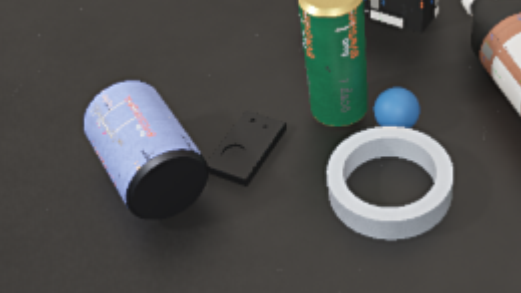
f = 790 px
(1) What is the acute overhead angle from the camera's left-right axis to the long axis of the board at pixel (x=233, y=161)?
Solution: approx. 61°
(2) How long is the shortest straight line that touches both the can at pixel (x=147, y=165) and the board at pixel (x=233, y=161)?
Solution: approx. 1.3 cm
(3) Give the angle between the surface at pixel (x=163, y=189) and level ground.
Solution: approx. 90°
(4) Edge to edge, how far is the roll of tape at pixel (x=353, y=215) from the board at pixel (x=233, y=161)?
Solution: approx. 6.3 cm
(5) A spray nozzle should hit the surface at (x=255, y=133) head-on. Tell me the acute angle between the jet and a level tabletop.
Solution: approx. 89°
